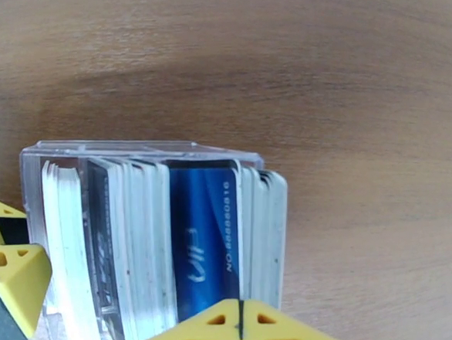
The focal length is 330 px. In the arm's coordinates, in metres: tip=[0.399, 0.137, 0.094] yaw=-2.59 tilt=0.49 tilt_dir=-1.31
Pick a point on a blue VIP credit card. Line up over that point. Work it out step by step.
Blue VIP credit card: at (203, 187)
Spot straight below the gripper: (253, 288)
Error right in the image ≈ -0.015 m
Error up in the image ≈ 0.035 m
Image right, in the arm's axes = (cos(yaw), sin(yaw)) = (cos(-2.59), sin(-2.59)) = (-0.852, -0.524)
Image up, in the arm's axes = (-sin(yaw), cos(yaw)) = (0.524, -0.852)
Move = error right × image right + error up × image up = -0.015 × (-0.852, -0.524) + 0.035 × (0.524, -0.852) = (0.031, -0.022) m
Goal = tip + move = (0.399, 0.137) + (0.031, -0.022) = (0.430, 0.115) m
Distance to move = √(0.031² + (-0.022)²) = 0.038 m
Lined up already (within 0.02 m)? 0.038 ≥ 0.02, so no
